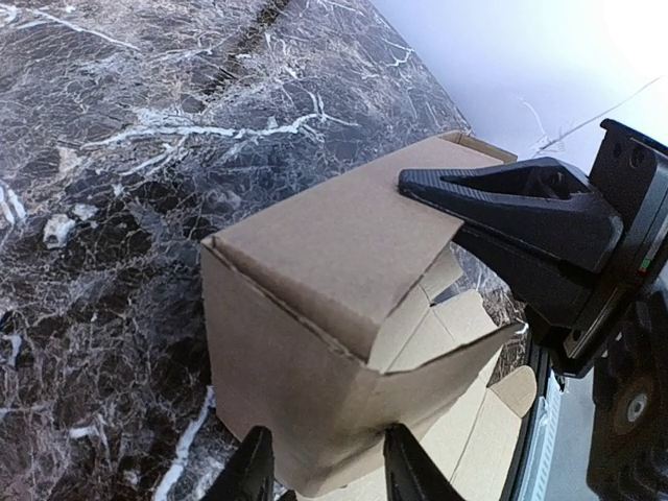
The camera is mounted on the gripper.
Q: What's the camera's distance to pixel (149, 32), in cm?
A: 19.2
Q: What's the camera's distance to pixel (495, 99), in cm?
A: 58.9
Q: What's the camera's distance to pixel (605, 257), in cm?
A: 9.3
Q: What's the camera's distance to pixel (280, 217), in cm?
A: 9.7
Q: What's the camera's distance to pixel (579, 467), in cm?
A: 38.4
Q: What's the camera's distance to pixel (354, 138), in cm?
A: 29.3
